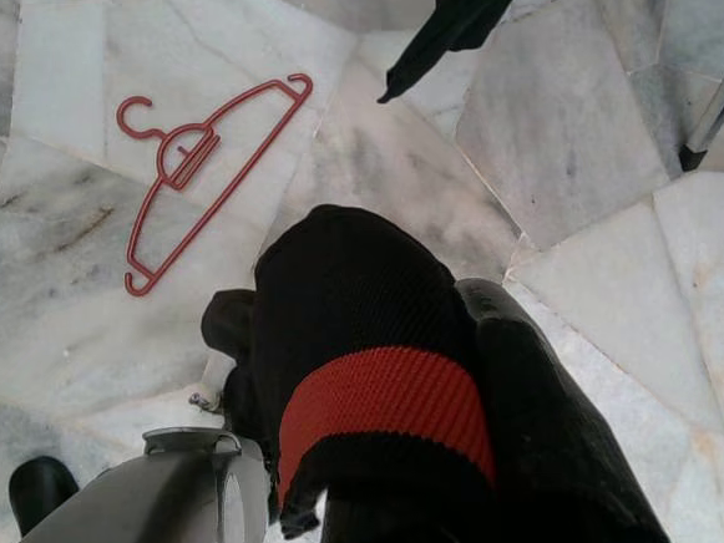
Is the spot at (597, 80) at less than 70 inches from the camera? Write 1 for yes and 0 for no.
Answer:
1
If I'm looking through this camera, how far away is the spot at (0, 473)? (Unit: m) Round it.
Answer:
0.61 metres.
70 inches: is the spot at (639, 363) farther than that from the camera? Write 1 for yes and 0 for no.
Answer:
0
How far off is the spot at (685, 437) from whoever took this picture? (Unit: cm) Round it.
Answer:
72 centimetres.
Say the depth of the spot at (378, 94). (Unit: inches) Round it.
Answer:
28 inches.
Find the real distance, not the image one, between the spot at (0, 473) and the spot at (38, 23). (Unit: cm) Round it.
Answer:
58 centimetres.
